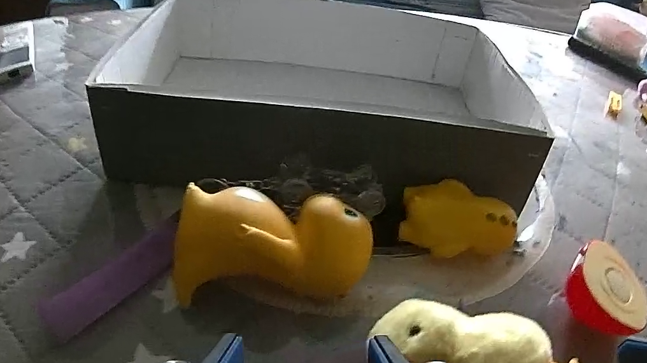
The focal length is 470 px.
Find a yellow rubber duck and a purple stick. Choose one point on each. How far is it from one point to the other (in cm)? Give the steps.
Yellow rubber duck: pixel (273, 242), depth: about 20.6 cm
Purple stick: pixel (107, 287), depth: about 21.8 cm
Offset across the image: about 8.7 cm
Depth offset = 21.8 - 20.6 = 1.2 cm
Distance = sqrt(offset across the image^2 + depth offset^2) = sqrt(8.7^2 + 1.2^2) = 8.8 cm
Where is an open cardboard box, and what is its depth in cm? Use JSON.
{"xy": [318, 140], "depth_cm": 26.1}
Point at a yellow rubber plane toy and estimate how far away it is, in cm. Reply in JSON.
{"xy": [458, 220], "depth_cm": 25.9}
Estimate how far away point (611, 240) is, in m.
0.295
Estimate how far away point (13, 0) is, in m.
1.761
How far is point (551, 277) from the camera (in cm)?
26.5
